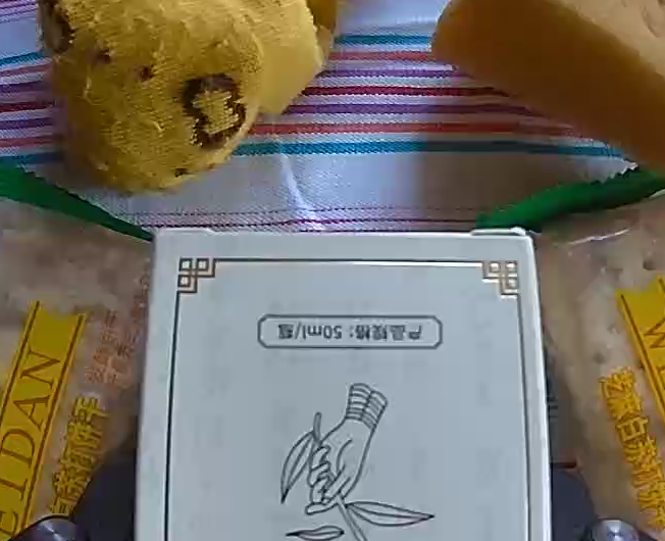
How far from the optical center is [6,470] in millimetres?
96

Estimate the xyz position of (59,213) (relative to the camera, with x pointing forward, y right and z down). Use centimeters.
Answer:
(11.5, -5.4, -1.1)

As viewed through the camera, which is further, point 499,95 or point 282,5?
point 499,95

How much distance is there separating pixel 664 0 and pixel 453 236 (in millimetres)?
78

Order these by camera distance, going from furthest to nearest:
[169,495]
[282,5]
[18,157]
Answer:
1. [18,157]
2. [282,5]
3. [169,495]

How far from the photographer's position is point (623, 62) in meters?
0.102

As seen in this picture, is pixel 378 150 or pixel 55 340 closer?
pixel 55 340

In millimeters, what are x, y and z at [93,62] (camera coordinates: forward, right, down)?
(96, -40, -35)

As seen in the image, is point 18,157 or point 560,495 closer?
point 560,495

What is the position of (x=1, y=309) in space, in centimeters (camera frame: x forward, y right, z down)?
(10.6, -6.2, 0.8)

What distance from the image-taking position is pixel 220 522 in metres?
0.074

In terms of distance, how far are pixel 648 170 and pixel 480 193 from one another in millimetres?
38

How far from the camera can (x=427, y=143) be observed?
139 mm

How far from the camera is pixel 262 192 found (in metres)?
0.135

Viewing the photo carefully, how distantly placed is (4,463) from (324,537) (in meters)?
0.062

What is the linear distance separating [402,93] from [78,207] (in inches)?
3.05

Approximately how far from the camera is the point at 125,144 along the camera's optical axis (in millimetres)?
106

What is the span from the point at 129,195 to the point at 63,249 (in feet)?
0.088

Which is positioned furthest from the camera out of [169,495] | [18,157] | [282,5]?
[18,157]

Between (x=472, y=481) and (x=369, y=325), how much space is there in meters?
0.024

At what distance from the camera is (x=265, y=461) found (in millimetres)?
76

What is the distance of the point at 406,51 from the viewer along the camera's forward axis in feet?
0.478

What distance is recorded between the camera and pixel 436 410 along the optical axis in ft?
0.255
